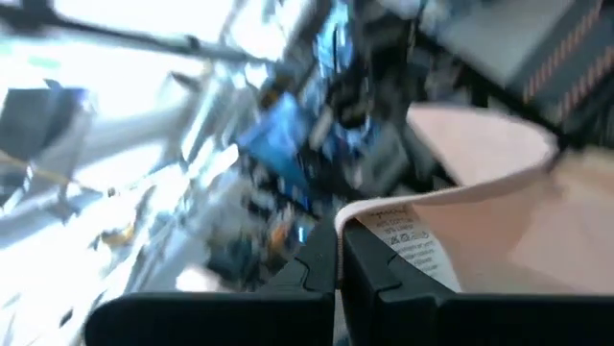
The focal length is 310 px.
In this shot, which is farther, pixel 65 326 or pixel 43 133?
pixel 65 326

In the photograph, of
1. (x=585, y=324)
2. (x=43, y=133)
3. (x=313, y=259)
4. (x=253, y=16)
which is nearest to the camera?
(x=585, y=324)

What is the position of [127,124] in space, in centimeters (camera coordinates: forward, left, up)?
(323.5, 191.5, 54.5)

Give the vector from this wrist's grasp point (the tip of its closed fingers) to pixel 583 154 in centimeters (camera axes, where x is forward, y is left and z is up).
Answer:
(50.2, -53.6, 6.3)

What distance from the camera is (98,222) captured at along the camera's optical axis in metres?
3.54

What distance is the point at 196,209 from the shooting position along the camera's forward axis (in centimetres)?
398.6

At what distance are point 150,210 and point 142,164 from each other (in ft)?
1.98

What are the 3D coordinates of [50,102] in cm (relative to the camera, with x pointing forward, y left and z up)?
(256.0, 216.1, 61.7)

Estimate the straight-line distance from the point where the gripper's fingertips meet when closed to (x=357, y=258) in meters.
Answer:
0.04

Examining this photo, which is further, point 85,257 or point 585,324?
point 85,257

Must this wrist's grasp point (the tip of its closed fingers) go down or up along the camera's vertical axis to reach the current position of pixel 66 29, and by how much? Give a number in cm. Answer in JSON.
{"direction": "up", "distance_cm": 114.1}

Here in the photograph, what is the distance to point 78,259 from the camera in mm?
3420

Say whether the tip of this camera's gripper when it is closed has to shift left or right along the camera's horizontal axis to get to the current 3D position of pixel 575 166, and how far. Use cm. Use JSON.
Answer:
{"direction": "right", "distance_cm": 51.8}

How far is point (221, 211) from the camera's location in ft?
13.17

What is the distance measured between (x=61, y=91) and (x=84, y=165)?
2.808 ft

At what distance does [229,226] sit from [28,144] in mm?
2174

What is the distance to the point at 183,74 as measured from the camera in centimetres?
333.2

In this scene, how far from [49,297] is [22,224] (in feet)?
2.79

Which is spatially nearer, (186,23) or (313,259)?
(313,259)

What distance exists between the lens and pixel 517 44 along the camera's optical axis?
0.64 metres

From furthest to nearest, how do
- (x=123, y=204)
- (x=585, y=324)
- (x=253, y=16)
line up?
(x=123, y=204), (x=253, y=16), (x=585, y=324)

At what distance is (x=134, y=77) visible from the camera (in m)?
2.97

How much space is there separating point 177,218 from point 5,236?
5.226 feet

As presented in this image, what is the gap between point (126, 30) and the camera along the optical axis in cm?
271.9

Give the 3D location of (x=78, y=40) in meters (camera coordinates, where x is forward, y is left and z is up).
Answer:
(2.449, 1.846, 1.080)

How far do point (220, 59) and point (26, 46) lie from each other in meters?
1.53

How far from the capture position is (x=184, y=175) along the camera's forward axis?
390.6cm
